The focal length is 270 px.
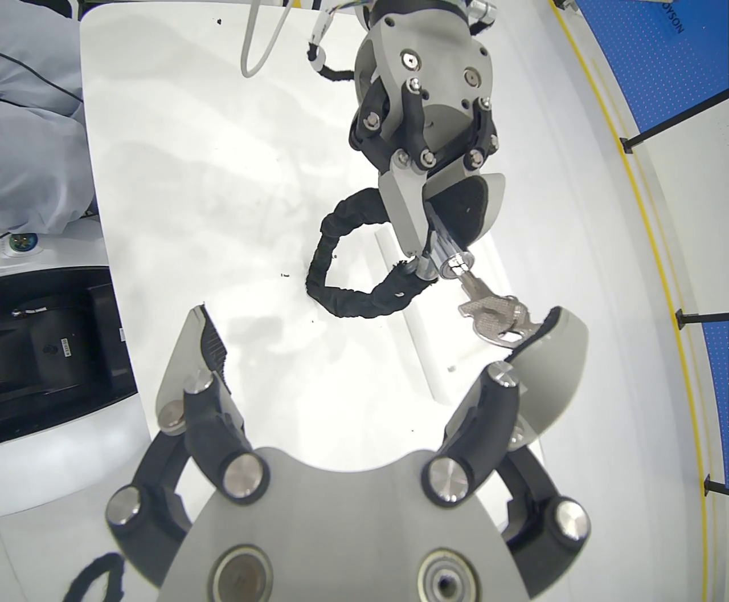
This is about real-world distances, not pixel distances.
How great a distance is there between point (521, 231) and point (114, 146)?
66.09 inches

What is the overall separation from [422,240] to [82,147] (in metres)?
0.606

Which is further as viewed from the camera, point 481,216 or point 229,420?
point 481,216

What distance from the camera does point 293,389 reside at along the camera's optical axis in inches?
15.10

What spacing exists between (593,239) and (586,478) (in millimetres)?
1441

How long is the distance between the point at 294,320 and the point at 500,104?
6.347 ft

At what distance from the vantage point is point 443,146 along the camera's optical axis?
6.31 inches

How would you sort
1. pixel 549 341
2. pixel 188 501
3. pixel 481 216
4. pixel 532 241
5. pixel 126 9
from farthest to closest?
pixel 532 241, pixel 126 9, pixel 188 501, pixel 481 216, pixel 549 341

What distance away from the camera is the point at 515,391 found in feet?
0.243

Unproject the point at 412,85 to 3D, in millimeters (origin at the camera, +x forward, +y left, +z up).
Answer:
(129, -29, 99)

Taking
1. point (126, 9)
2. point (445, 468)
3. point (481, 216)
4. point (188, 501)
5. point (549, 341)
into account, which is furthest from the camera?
point (126, 9)

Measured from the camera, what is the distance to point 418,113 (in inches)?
5.09

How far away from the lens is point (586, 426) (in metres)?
1.398

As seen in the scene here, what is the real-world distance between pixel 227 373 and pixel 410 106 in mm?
364

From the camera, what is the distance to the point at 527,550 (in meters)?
0.054

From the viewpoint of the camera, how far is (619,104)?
6.809 feet

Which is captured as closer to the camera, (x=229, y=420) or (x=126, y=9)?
(x=229, y=420)

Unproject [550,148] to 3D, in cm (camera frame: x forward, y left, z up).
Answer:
(168.3, -130.0, 90.4)

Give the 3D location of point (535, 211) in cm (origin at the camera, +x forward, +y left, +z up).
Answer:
(152.4, -106.2, 43.9)

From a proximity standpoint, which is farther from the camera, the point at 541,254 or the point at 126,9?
the point at 541,254

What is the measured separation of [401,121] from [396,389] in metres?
0.393

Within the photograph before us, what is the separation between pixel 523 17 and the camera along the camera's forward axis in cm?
188.4

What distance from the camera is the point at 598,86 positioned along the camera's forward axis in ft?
6.773
